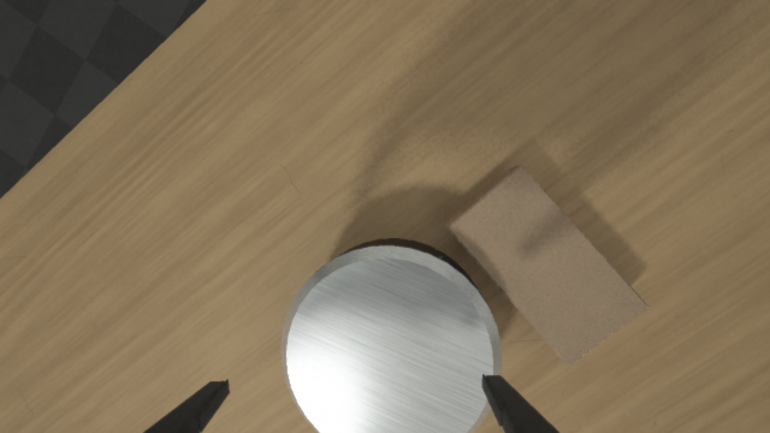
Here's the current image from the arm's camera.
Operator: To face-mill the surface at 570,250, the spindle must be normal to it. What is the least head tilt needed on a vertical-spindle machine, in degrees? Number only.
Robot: 0
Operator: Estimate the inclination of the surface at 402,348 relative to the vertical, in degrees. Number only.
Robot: 90
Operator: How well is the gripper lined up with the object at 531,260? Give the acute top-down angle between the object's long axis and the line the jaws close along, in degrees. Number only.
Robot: 50
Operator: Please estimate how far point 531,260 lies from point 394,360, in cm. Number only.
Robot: 6.6
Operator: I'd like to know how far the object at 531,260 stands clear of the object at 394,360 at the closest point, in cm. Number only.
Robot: 0.6
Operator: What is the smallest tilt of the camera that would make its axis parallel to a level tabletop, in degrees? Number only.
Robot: 83
